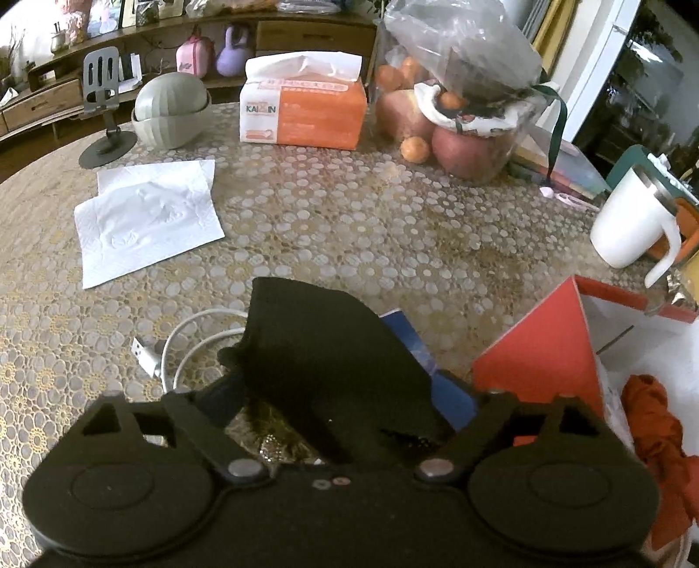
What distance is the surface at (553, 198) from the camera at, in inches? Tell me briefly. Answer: It's roughly 14.9 inches from the lens.
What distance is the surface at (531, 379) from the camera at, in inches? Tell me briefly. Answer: It's roughly 5.5 inches from the lens.
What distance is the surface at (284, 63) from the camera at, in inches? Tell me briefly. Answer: It's roughly 10.7 inches from the lens.
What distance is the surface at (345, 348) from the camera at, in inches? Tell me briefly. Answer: It's roughly 6.6 inches from the lens.
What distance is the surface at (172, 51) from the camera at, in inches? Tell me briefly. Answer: It's roughly 42.4 inches from the lens.
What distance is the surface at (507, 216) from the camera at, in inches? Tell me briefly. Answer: It's roughly 12.8 inches from the lens.
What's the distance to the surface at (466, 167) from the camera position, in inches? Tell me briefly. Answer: 12.6 inches from the camera.
